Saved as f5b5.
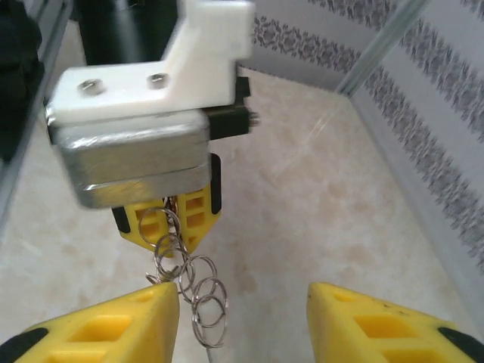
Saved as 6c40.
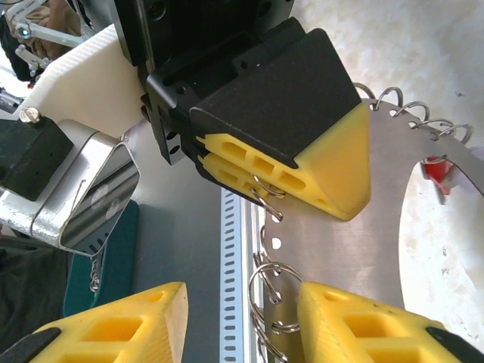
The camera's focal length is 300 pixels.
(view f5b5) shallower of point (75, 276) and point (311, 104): point (75, 276)
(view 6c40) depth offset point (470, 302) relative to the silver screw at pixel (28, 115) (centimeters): 12.1
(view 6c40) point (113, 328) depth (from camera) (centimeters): 7.1
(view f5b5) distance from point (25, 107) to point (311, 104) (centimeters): 58.8
